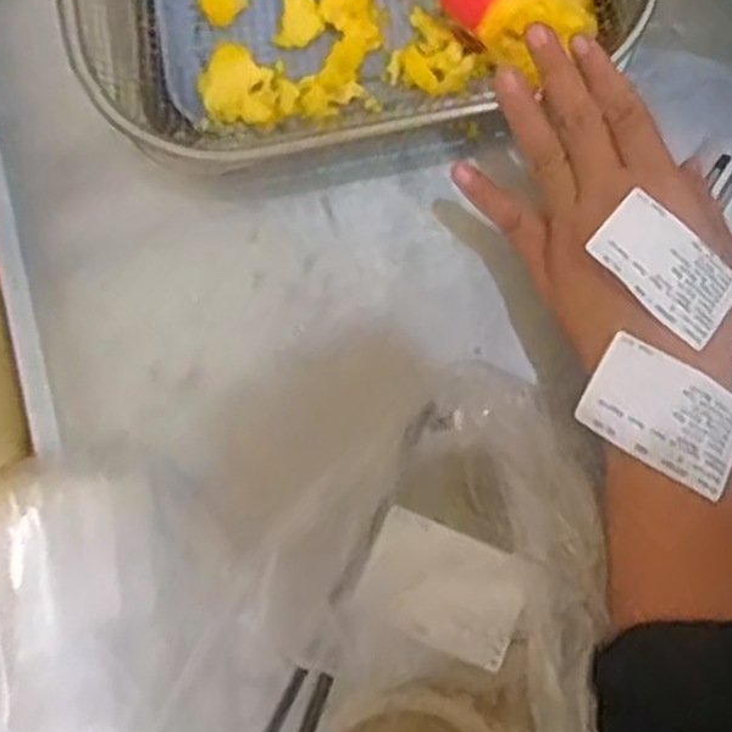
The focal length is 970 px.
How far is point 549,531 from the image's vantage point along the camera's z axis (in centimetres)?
38.1

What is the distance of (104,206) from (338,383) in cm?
15.5

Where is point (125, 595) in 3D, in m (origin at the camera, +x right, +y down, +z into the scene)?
(-0.102, 0.097, 0.488)

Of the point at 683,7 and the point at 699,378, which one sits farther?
the point at 683,7

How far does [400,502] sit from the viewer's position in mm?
394

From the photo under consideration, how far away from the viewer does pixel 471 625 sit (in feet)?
1.25

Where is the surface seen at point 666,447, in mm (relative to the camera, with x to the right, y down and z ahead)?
(110, 30, 353)

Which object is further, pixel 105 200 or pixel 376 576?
pixel 105 200

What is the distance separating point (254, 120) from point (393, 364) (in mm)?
139

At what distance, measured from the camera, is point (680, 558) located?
367 millimetres

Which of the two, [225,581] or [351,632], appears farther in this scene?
[225,581]

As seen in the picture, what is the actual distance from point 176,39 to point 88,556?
24.9 cm

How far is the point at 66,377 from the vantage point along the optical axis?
20.63 inches

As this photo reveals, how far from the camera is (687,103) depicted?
0.48 m

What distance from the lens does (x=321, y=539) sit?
0.48 m

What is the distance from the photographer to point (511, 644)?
0.38 meters

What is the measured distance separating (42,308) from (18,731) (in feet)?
0.61

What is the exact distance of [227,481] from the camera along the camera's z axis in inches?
19.53

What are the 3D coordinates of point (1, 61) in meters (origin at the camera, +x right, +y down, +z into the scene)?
(-0.190, -0.163, 0.535)

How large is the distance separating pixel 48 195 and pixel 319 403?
18.0cm

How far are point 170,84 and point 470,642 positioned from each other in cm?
30.1

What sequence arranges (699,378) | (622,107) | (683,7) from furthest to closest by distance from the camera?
1. (683,7)
2. (622,107)
3. (699,378)

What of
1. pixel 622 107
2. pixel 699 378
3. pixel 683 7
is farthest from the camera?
pixel 683 7
